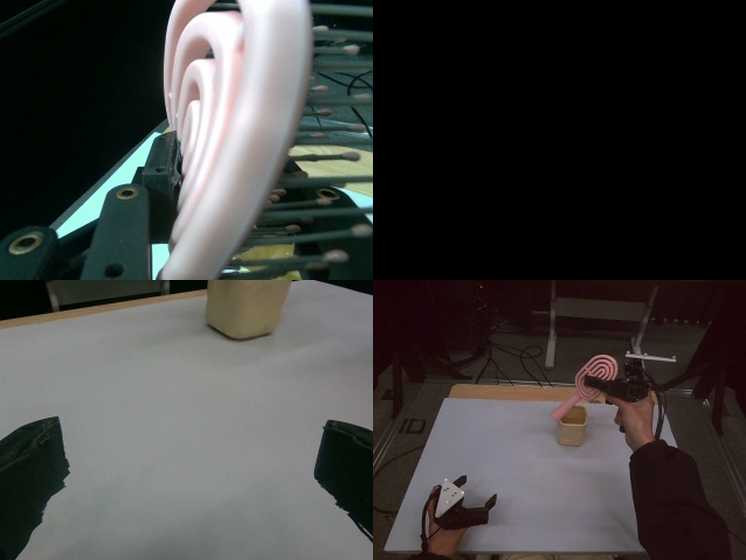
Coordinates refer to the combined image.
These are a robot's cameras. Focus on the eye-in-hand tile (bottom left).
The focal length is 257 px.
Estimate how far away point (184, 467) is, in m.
0.182
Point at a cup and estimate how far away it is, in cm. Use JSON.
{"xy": [247, 305], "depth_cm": 30.3}
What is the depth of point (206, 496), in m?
0.165
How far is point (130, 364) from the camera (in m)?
0.290
